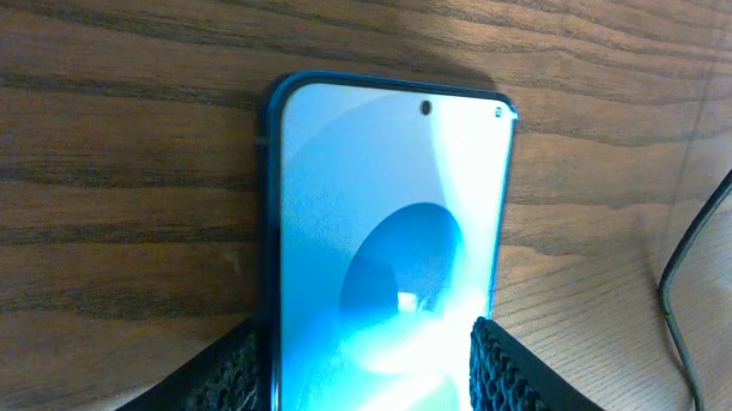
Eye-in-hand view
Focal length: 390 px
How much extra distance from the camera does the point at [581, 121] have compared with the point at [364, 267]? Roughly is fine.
by 4 centimetres
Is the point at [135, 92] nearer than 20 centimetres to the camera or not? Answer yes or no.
Yes.
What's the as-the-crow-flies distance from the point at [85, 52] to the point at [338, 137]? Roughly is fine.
Best guess: 5 centimetres.
